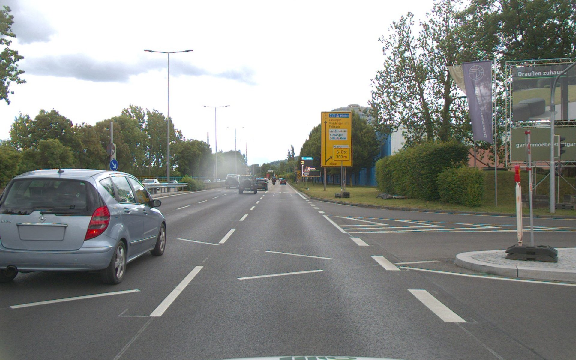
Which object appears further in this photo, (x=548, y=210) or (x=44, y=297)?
(x=548, y=210)

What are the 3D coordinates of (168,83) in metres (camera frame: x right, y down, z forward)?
(-10.36, -7.46, 40.51)

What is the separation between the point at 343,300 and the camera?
6.51 metres

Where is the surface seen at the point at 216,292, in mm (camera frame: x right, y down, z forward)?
(-1047, 1515, 6643)

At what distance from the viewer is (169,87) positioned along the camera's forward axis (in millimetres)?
40526

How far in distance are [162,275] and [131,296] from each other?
1352mm

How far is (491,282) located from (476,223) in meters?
10.6

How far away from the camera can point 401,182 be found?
3431 centimetres

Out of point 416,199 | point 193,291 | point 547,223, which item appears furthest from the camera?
point 416,199

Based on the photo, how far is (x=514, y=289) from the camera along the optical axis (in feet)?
23.8

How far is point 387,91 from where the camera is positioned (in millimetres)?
41742

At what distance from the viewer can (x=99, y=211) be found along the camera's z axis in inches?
244

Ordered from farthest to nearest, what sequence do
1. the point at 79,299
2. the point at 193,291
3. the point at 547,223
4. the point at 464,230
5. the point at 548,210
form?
the point at 548,210 > the point at 547,223 > the point at 464,230 > the point at 193,291 > the point at 79,299

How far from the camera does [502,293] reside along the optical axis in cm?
698

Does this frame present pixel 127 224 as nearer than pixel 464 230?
Yes

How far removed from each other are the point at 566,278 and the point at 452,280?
1.81 meters

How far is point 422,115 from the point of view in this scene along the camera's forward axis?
40462mm

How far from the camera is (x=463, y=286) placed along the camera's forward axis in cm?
735

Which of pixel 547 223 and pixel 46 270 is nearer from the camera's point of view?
pixel 46 270

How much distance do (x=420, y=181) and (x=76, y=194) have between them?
25581mm

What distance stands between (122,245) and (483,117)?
2107 cm

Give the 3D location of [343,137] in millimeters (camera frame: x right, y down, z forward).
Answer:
(5300, -3891, 50452)

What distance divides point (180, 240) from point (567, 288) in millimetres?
8258
